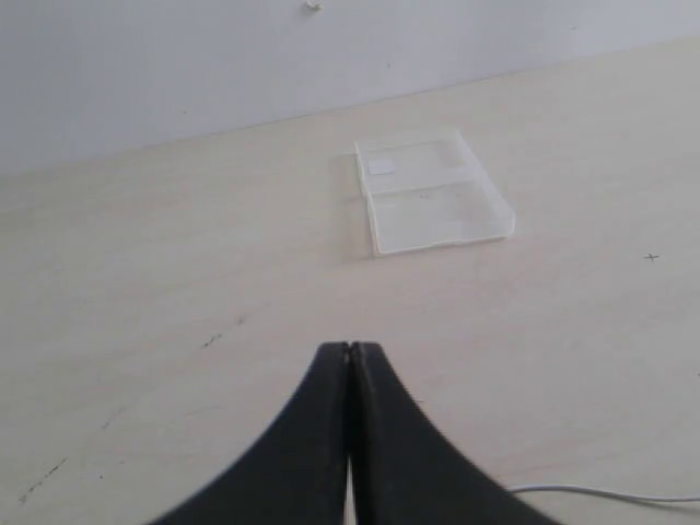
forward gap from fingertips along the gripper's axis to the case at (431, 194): 38 centimetres
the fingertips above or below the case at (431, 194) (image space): below
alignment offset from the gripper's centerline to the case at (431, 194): 7 centimetres right, 6 centimetres down
